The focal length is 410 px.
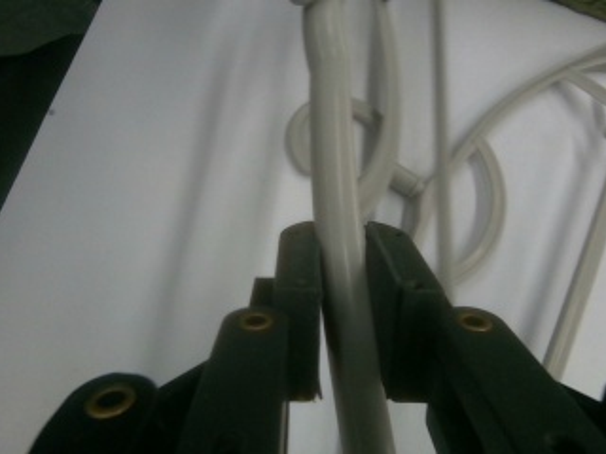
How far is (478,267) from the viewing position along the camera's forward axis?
23.3 cm

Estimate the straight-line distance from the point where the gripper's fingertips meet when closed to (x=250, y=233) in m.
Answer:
0.104

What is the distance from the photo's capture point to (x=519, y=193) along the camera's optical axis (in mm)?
259

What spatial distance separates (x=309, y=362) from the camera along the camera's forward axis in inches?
2.84

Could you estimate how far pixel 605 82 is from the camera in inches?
12.27

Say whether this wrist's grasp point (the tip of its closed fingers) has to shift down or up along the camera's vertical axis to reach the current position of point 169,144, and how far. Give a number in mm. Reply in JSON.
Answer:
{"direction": "up", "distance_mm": 50}

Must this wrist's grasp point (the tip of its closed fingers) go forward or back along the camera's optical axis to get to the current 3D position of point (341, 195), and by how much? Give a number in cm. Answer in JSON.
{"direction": "back", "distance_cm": 2.0}

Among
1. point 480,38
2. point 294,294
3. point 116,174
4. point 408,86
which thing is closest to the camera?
point 294,294

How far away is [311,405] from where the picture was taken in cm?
19.0

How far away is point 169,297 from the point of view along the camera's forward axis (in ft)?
0.629

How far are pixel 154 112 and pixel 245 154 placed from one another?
53 millimetres

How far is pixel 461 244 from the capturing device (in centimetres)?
23.7

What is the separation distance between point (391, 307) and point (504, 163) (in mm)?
226

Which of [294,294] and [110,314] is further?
[110,314]

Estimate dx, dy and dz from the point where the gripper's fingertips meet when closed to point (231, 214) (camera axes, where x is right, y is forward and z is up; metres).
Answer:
(-0.045, 0.099, 0.013)

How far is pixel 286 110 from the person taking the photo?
9.41 inches

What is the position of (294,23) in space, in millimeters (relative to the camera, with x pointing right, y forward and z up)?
(-5, 260, 129)

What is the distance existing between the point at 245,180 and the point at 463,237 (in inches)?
5.06

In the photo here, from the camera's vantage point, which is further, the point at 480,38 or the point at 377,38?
the point at 480,38

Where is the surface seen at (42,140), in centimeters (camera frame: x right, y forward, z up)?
(-12.8, 20.1, 4.3)

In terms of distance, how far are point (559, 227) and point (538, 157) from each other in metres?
0.049

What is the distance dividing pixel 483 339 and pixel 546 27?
34.4 centimetres

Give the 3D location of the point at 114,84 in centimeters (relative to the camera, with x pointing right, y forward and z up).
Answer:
(-10.1, 22.0, 7.7)

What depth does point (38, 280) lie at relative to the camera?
181 mm

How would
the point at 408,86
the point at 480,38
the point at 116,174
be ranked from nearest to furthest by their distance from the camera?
the point at 116,174
the point at 408,86
the point at 480,38

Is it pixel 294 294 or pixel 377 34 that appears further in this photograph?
pixel 377 34

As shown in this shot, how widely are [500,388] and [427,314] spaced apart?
1.9 centimetres
